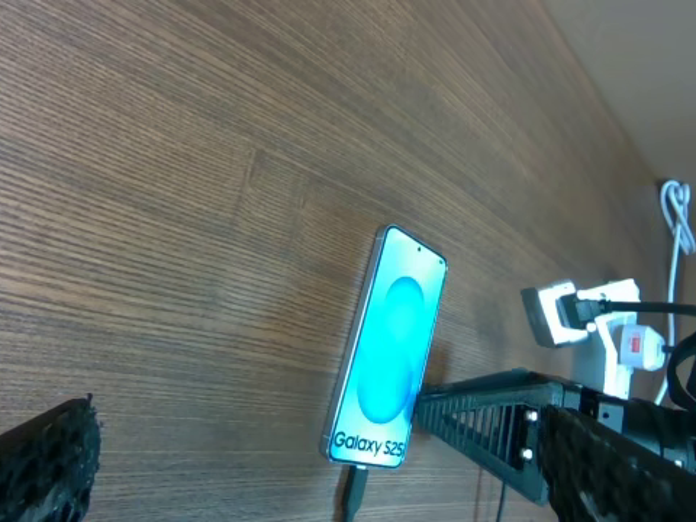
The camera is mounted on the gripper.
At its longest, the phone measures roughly 146 millimeters.
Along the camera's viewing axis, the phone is 283 millimeters out.
